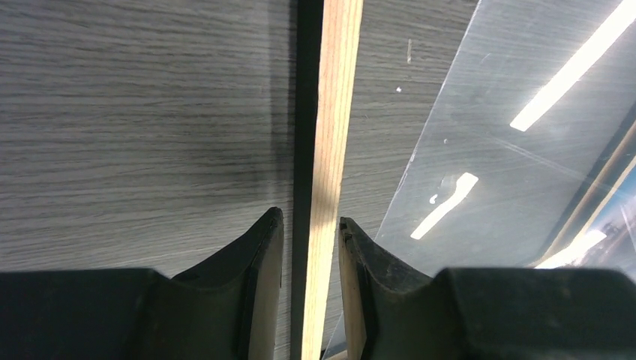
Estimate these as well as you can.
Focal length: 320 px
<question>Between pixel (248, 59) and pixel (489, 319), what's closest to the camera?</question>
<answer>pixel (489, 319)</answer>
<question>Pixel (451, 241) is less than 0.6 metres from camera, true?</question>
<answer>yes</answer>
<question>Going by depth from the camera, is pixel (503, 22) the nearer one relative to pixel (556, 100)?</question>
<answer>yes</answer>
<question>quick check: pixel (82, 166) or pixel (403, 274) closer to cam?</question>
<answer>pixel (403, 274)</answer>
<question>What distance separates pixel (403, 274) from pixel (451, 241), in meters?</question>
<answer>0.214 metres</answer>
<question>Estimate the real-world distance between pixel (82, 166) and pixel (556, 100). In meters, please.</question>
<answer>0.277 metres</answer>
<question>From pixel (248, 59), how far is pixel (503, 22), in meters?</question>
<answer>0.133 metres</answer>
